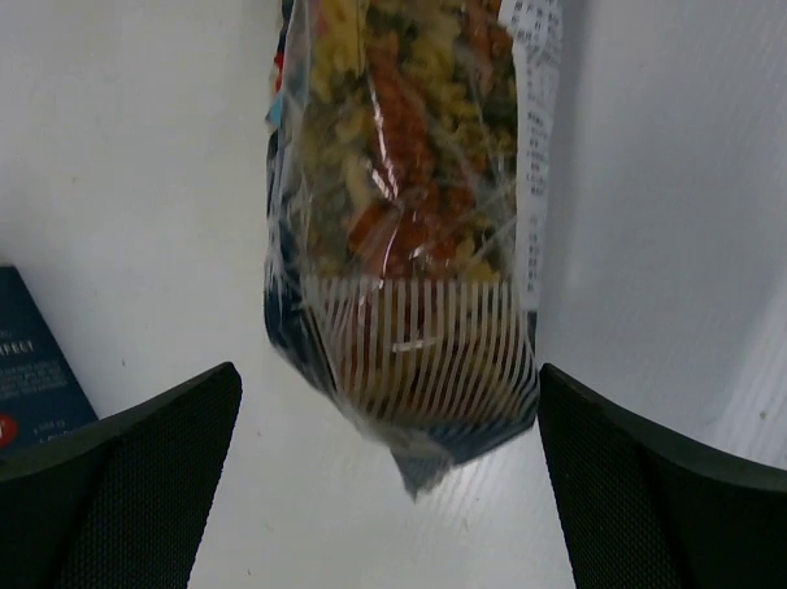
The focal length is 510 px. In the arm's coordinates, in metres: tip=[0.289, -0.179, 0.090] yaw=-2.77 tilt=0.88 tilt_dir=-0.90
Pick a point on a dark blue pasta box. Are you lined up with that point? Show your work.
Dark blue pasta box: pixel (39, 402)
Going straight down, the gripper lands at: (384, 373)
Offset right in the picture ≈ -0.218 m
Offset up in the picture ≈ -0.039 m
Picture right, in the arm's axes = (cos(yaw), sin(yaw)) = (cos(-2.77), sin(-2.77)) = (-0.932, -0.363)
Picture up, in the arm's axes = (-sin(yaw), cos(yaw)) = (0.363, -0.932)
Move = offset right × picture right + offset up × picture up = -0.218 × (-0.932, -0.363) + (-0.039) × (0.363, -0.932) = (0.189, 0.115) m
Target = tip + move = (0.289, -0.179) + (0.189, 0.115) = (0.478, -0.064) m
Distance to move = √(0.189² + 0.115²) = 0.221 m
Lined up (within 0.02 m)? 0.221 ≥ 0.02, so no
